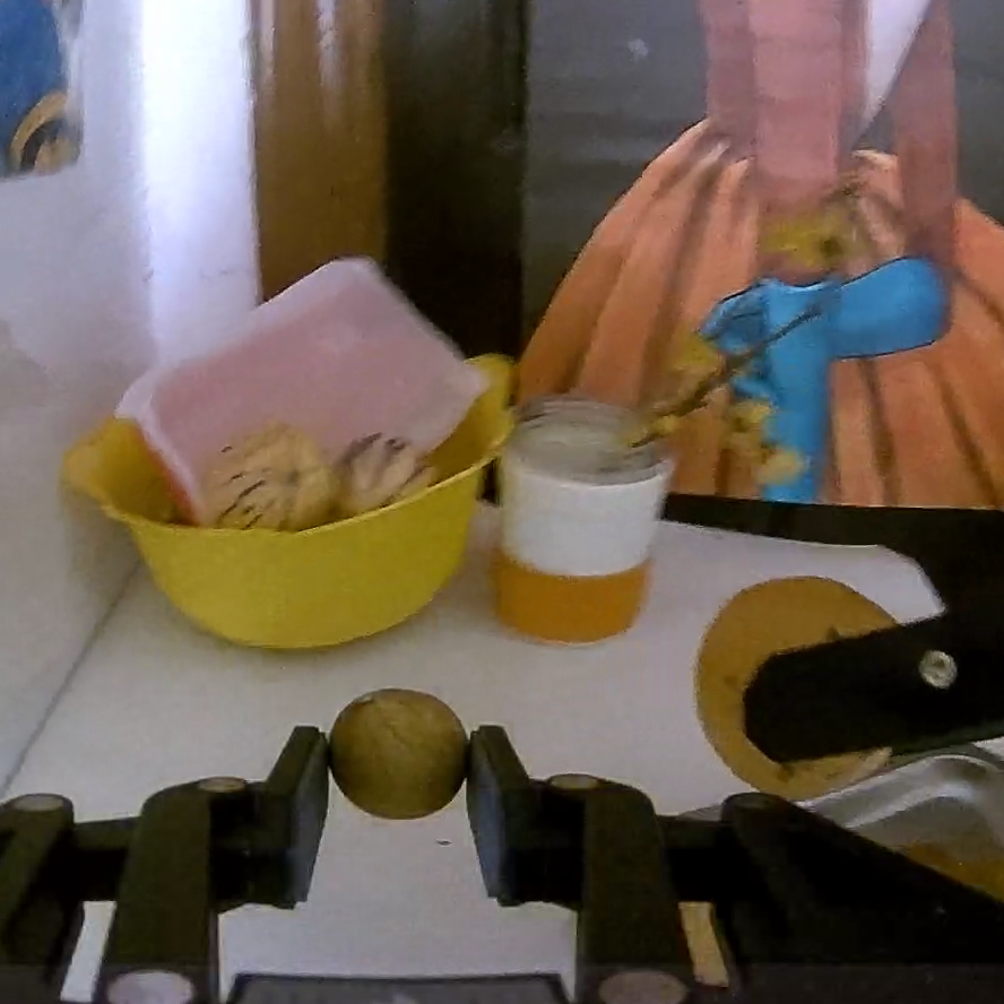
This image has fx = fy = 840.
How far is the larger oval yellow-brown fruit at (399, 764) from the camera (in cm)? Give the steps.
True span ≈ 2.4 cm
Edge pixels: (399, 690), (399, 820)
Span in pixels = 820 - 690 = 130 px
Depth = focal length · true span / span in pixels = 840 · 2.4 / 130 = 15.5 cm
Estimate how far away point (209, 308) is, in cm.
49.6
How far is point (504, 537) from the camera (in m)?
0.409
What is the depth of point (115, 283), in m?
0.431
